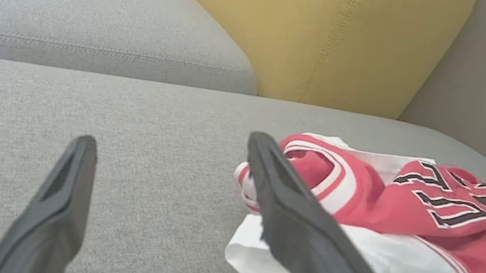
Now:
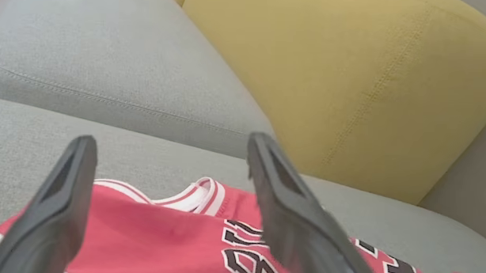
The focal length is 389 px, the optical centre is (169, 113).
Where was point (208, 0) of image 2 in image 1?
out of view
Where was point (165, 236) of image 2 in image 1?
moved
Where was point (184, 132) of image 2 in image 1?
[160, 72]
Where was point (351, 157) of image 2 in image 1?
[329, 79]
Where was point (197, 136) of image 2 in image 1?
[174, 75]
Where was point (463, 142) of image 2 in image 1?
[438, 53]
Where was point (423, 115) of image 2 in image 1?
[398, 28]
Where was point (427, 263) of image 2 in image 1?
hidden
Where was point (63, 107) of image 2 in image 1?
[30, 59]
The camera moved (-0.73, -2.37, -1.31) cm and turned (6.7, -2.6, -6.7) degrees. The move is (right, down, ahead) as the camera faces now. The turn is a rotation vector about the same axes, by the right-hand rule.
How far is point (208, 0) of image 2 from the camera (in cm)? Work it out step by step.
Match in image 1: out of view, so can't triangulate
Depth ≈ 135.9 cm
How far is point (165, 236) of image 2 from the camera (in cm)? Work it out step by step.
Match in image 1: it moved, so can't triangulate
Depth ≈ 26.5 cm
